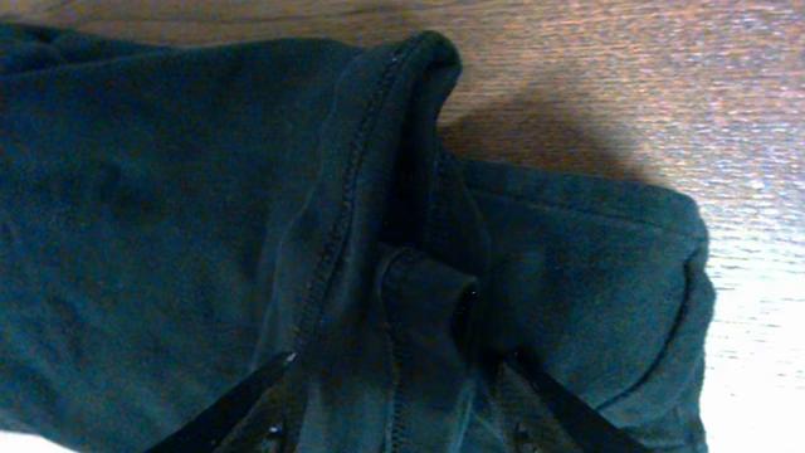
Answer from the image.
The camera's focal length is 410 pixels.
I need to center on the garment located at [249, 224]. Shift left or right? left
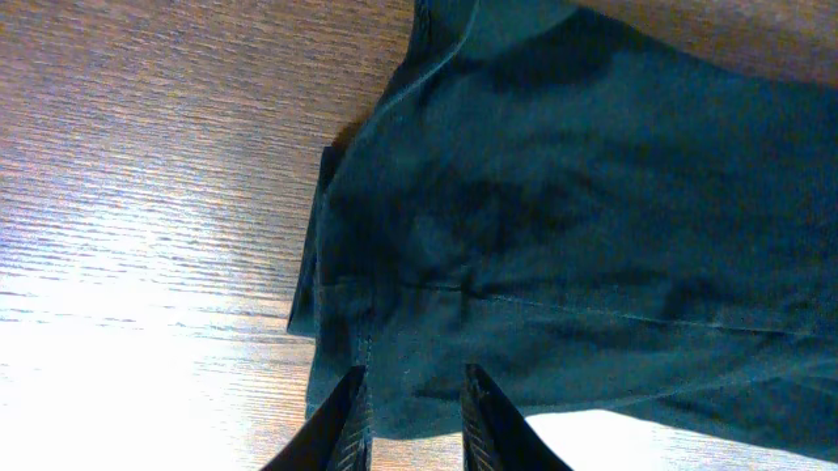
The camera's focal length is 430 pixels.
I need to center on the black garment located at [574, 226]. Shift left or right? right
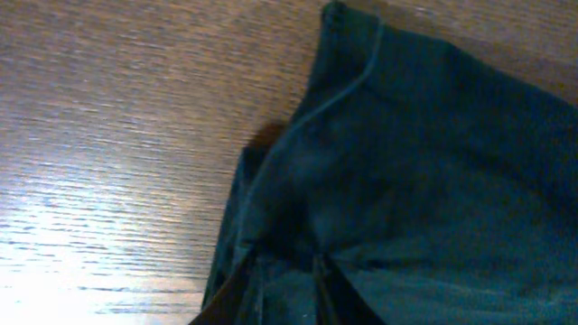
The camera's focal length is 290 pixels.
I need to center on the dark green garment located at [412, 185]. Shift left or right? right
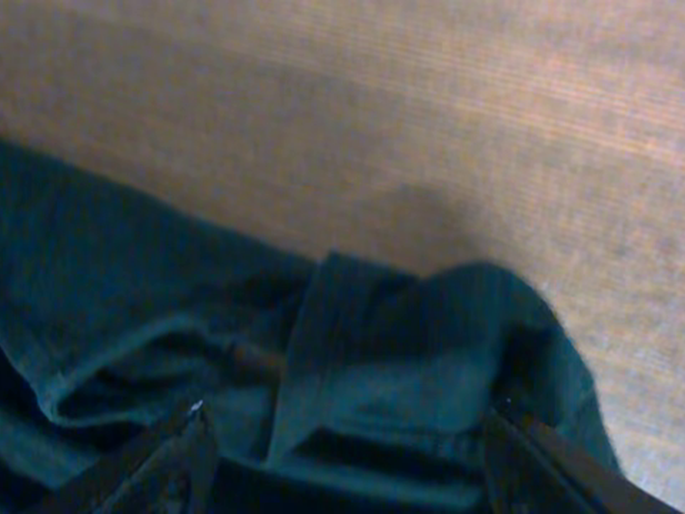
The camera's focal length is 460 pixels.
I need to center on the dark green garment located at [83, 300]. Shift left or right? left
